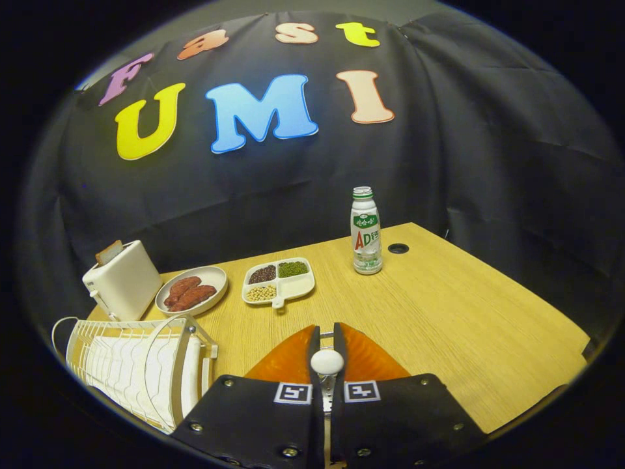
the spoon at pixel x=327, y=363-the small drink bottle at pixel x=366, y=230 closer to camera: The spoon
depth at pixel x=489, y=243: 52.0cm
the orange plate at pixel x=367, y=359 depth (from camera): 8.6cm
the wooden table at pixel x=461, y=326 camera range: 21.9cm
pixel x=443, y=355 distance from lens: 18.5cm
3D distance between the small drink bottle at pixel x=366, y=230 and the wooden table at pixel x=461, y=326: 23.9cm
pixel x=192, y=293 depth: 40.6cm
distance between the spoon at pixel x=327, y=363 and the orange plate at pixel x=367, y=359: 2.1cm
